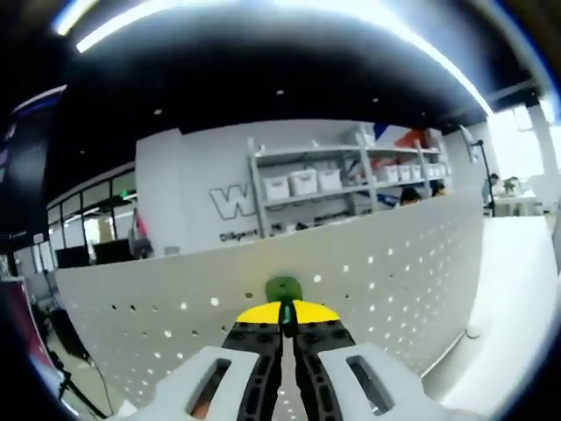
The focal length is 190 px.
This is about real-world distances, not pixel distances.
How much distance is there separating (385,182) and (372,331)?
9.247 ft

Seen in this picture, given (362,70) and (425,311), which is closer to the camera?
(425,311)

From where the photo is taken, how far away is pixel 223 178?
2.518 metres

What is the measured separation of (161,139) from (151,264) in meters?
3.023

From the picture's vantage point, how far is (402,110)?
2.719m

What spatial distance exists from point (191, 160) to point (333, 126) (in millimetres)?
2400

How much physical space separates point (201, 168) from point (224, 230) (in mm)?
951

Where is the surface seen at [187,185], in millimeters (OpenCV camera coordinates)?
(-1373, -412, 2383)

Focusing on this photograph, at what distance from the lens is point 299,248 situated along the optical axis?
0.132 m

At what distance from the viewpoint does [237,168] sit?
2.572 m

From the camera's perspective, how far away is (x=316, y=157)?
2542mm

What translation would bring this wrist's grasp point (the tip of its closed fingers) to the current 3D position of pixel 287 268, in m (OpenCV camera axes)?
(0.006, -0.012, 0.005)

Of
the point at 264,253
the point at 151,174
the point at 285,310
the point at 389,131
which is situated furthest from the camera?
the point at 389,131

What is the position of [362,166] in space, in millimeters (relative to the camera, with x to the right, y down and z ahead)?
(1304, -799, 2824)

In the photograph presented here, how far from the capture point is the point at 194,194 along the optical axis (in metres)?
2.407

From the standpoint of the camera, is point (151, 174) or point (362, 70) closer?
point (362, 70)

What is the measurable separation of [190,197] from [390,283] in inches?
105.00

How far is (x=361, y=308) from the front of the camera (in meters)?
0.144

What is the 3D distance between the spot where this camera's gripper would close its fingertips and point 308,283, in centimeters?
2.3

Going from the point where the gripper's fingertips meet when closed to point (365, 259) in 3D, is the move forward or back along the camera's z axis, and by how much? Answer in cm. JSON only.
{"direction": "forward", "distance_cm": 2.0}

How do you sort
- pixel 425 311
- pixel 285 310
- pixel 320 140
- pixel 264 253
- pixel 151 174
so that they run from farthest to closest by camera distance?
pixel 320 140 → pixel 151 174 → pixel 425 311 → pixel 264 253 → pixel 285 310

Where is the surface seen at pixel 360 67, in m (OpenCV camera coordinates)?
(1.031, -1.970, 1.751)

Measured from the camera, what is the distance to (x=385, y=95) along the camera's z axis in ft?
7.591

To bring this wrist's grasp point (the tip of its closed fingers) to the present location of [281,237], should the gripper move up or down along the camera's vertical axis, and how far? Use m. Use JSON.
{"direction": "up", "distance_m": 0.035}

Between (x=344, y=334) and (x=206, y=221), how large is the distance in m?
2.620

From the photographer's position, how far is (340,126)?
296.5cm

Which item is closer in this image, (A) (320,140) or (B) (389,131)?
(A) (320,140)
